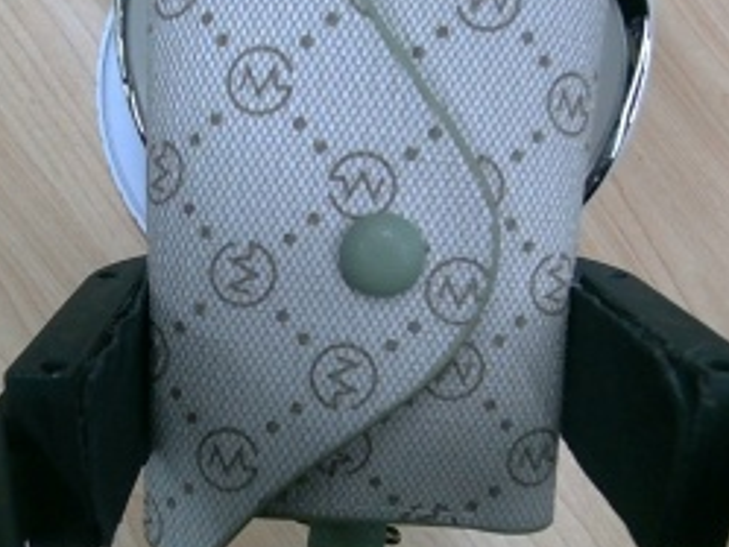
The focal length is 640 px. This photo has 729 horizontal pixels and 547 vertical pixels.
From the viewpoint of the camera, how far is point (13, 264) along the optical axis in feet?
0.709

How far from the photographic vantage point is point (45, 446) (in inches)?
2.51

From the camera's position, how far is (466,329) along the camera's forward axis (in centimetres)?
8.1

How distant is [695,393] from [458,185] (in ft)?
0.110

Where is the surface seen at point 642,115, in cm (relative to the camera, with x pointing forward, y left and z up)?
(26.3, -10.9, 6.3)

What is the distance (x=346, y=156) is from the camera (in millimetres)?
77

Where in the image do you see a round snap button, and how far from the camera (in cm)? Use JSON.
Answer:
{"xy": [382, 255], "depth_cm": 7.8}

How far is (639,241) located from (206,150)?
0.223 meters

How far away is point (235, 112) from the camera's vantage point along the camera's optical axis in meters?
0.076

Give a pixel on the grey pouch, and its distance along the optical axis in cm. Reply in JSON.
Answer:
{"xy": [370, 200], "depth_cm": 7.8}

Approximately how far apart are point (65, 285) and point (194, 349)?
0.162 meters

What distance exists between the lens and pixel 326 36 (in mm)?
75

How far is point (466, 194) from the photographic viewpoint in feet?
0.260

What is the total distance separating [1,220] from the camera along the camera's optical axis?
0.216 m

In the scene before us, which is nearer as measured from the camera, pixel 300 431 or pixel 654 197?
pixel 300 431

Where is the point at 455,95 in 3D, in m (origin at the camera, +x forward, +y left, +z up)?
(0.078, -0.011, 0.022)

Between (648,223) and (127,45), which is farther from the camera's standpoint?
(648,223)

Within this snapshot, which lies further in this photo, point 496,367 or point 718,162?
point 718,162

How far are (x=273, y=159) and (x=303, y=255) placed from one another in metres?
0.012
